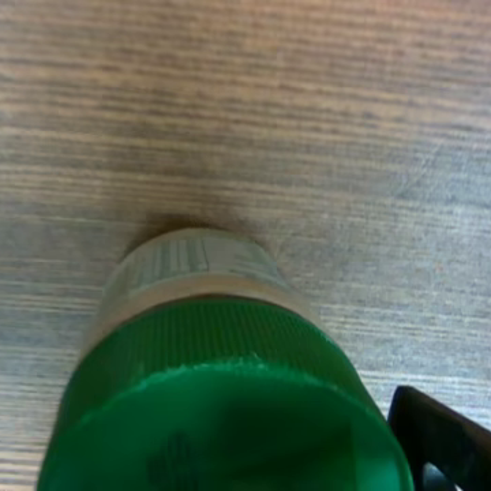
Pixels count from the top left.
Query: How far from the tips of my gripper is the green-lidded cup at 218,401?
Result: 31 mm
